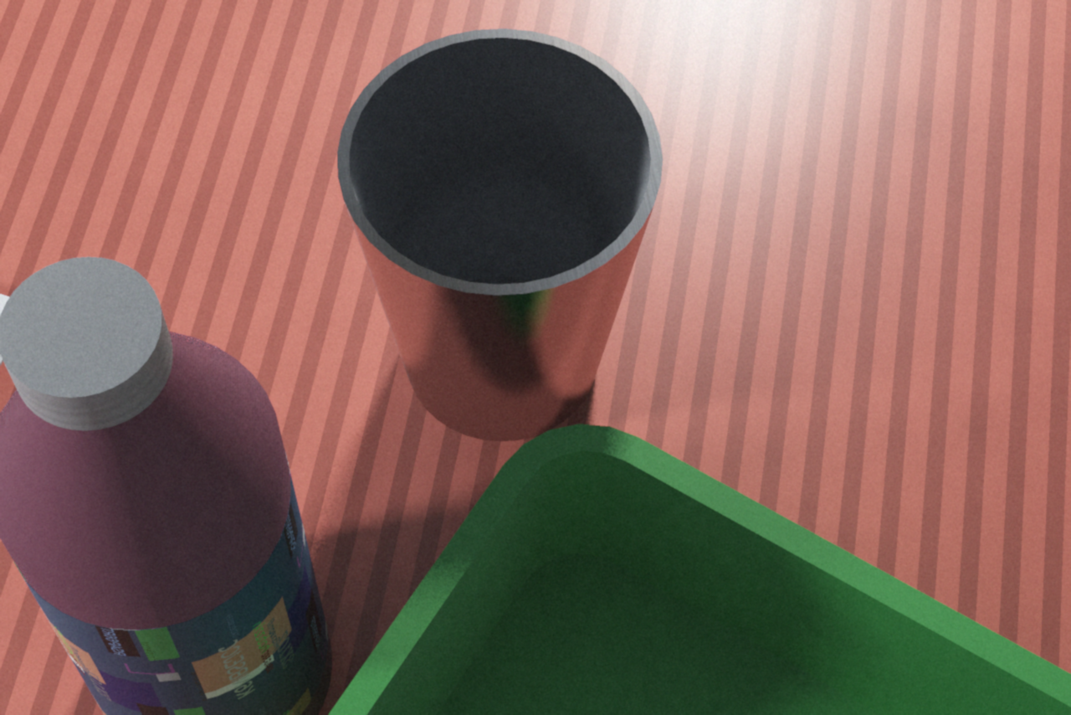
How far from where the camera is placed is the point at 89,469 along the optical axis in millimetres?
354

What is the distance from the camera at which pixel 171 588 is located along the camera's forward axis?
373mm

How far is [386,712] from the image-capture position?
43.7 cm

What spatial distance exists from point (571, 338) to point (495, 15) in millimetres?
173

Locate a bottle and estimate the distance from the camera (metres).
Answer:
(153, 505), 0.361 metres

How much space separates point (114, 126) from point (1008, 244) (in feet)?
0.924

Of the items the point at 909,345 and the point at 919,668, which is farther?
the point at 909,345

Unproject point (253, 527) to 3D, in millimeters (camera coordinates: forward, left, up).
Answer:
(379, 58, -35)

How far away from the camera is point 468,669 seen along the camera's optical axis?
494 millimetres

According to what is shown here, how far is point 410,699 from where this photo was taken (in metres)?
0.453

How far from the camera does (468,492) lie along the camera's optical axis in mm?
523

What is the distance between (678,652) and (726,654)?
0.043 feet

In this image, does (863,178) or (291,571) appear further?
(863,178)

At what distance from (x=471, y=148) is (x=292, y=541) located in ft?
0.469

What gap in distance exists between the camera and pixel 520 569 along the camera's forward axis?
0.494 meters

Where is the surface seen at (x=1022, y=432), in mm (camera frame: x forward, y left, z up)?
(534, -141, -22)

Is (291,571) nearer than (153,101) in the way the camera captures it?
Yes

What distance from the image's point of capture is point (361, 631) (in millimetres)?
502
